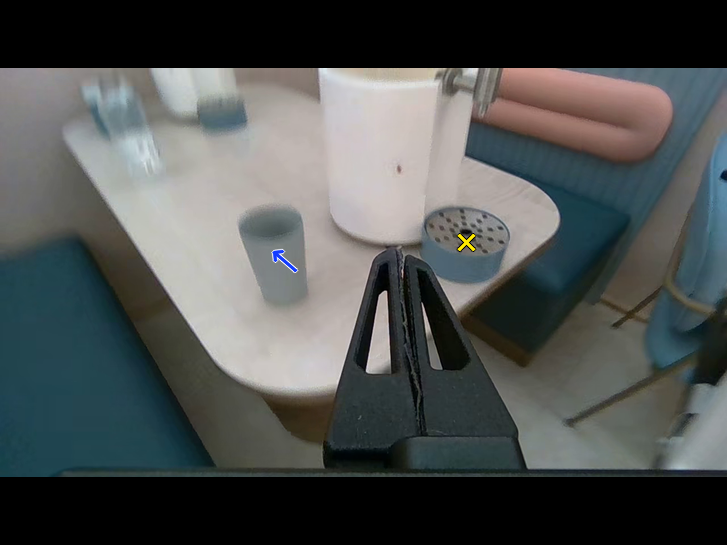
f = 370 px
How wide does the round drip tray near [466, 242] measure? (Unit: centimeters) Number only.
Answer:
11.6
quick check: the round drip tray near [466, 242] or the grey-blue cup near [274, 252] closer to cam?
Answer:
grey-blue cup
